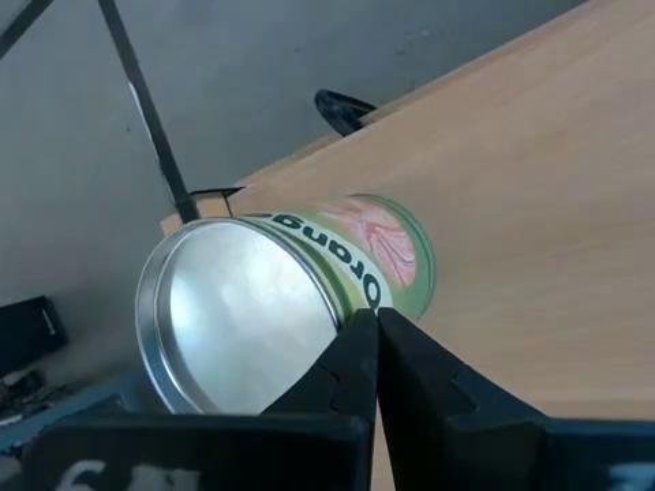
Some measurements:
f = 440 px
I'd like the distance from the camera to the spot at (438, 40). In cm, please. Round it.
The depth is 107 cm.

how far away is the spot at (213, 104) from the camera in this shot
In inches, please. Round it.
Close to 56 in.

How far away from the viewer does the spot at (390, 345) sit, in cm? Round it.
It's roughly 8 cm from the lens.

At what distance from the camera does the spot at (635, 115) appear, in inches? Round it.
The spot at (635, 115) sits about 6 in away.

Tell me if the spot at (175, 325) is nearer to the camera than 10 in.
yes

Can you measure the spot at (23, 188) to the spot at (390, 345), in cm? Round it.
Somewhere around 240 cm.

